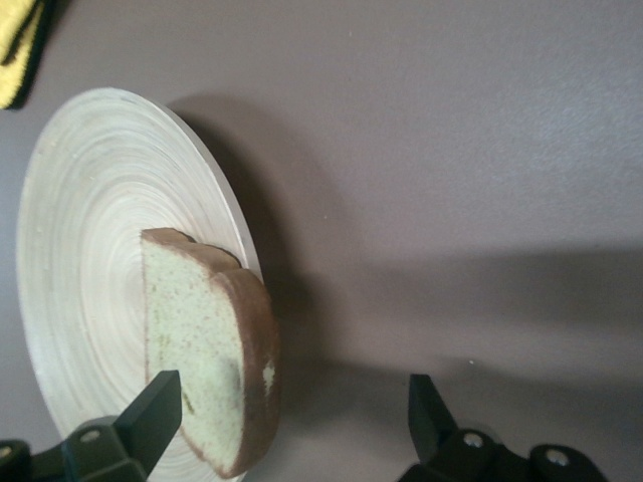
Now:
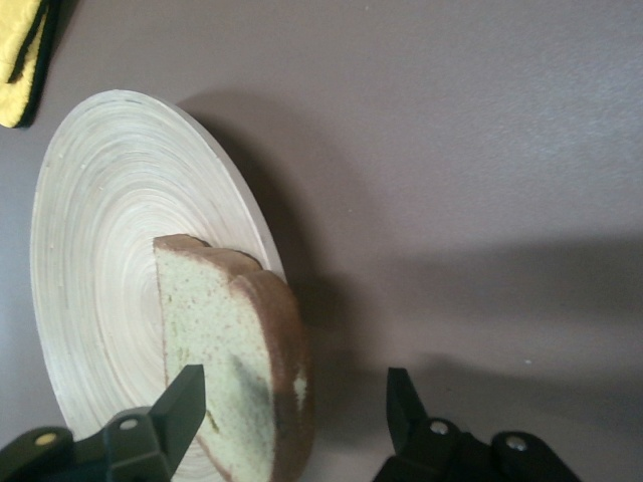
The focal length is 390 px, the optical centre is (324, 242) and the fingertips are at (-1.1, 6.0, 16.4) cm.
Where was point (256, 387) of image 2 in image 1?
[229, 374]
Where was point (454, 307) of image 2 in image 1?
[412, 310]
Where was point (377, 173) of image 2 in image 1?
[351, 185]
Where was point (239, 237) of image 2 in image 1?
[222, 235]
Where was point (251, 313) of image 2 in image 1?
[228, 307]
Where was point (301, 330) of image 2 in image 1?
[273, 325]
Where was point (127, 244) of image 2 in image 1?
[114, 233]
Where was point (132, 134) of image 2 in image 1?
[125, 130]
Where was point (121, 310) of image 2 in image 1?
[105, 296]
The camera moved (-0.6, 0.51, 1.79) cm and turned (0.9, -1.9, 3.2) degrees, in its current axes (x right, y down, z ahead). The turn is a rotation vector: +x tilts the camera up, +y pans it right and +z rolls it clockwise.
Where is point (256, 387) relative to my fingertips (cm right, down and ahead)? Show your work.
Match in image 1: (229, 374)
Lens distortion: small
Corrected for the turn = (229, 374) rotated by (-0.9, 1.9, -3.2) degrees = (250, 385)
Shift in x = 250 - 256 = -6 px, too small to triangulate
Depth ≈ 16.2 cm
Right of the camera = (x - centre x) · depth / focal length = (256 - 324) · 16.2 / 390 = -2.8 cm
Down from the camera = (y - centre y) · depth / focal length = (387 - 242) · 16.2 / 390 = 6.0 cm
Offset = (right, down, depth) - fingertips = (-2.8, 6.0, 16.2) - (-1.1, 6.0, 16.4) = (-1.7, 0.0, -0.2) cm
Is that point where the fingertips would close? yes
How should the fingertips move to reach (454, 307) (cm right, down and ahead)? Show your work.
Match in image 1: (412, 310)
Lens distortion: small
Corrected for the turn = (412, 310) rotated by (-0.9, 1.9, -3.2) degrees = (430, 311)
Shift in x = 430 - 454 = -24 px
Pixels from centre = 430 - 324 = 106 px
Depth = (focal length · move right - pixels from centre · move ahead) / shift = (390 · (-0.6) - 106 · 1.79) / (-24) = (-234 - 189.74) / (-24) = -423.74 / (-24) = 17.7 cm
Right of the camera = (x - centre x) · depth / focal length = (454 - 324) · 17.7 / 390 = 5.9 cm
Down from the camera = (y - centre y) · depth / focal length = (307 - 242) · 17.7 / 390 = 3.0 cm
Offset = (right, down, depth) - fingertips = (5.9, 3.0, 17.7) - (-1.1, 6.0, 16.4) = (7.0, -3.0, 1.3) cm
Is that point where the fingertips would close? no
